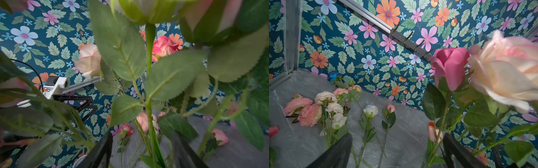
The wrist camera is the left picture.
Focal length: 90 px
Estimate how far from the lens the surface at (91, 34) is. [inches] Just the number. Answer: 25.2
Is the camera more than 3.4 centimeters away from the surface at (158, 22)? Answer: yes
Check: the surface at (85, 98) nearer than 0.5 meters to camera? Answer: yes
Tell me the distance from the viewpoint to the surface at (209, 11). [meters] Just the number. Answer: 0.064
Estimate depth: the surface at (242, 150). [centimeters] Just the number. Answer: 36.3
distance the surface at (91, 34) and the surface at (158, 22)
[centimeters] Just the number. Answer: 71.0
